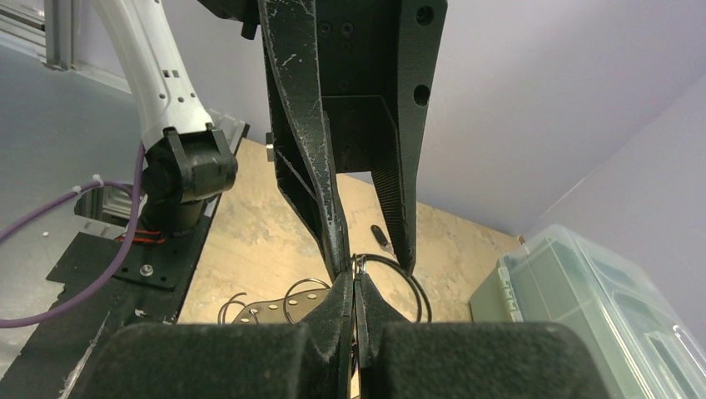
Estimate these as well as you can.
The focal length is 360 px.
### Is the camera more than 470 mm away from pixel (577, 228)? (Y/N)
Y.

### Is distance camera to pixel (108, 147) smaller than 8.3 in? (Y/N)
N.

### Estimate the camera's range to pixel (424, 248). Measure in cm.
Approximately 70.5 cm.

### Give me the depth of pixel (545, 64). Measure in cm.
Approximately 65.7 cm.

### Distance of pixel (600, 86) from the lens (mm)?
Approximately 691 mm.

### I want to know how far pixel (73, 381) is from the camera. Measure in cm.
Approximately 31.3 cm.

